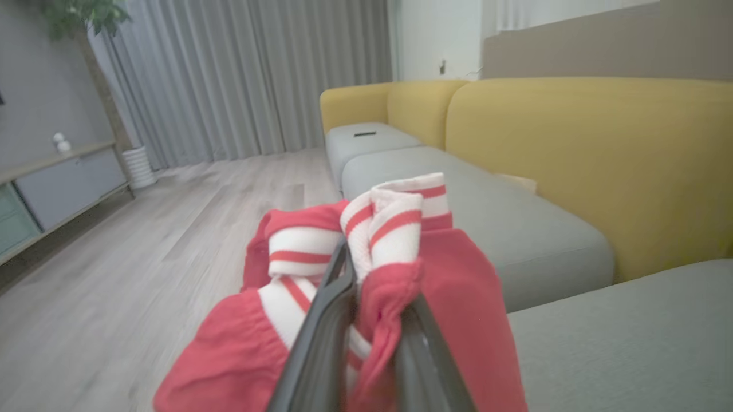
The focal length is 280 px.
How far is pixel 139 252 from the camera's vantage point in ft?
5.091

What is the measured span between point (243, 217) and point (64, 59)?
2286mm

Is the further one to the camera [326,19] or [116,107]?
[326,19]

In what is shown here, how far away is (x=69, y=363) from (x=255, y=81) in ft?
10.282

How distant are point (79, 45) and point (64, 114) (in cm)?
62.0

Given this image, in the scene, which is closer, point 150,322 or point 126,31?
point 150,322

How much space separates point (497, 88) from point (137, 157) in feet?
10.082

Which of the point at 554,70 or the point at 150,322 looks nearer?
the point at 150,322

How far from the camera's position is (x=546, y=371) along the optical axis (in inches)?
13.76

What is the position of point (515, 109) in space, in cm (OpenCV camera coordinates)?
(55.4, -40.3, 102.5)

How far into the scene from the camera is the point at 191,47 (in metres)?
2.956

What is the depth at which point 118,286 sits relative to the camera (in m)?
1.265

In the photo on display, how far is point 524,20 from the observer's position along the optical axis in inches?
60.46

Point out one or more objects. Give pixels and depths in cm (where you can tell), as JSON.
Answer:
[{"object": "wooden floor", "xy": [144, 240], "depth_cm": 167.8}, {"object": "garment", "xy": [458, 298]}]

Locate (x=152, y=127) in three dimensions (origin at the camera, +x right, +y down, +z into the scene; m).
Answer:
(-2.513, -1.066, 3.198)

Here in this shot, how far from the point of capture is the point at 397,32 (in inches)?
118.03

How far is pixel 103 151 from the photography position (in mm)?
2108

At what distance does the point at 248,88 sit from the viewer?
10.592 feet
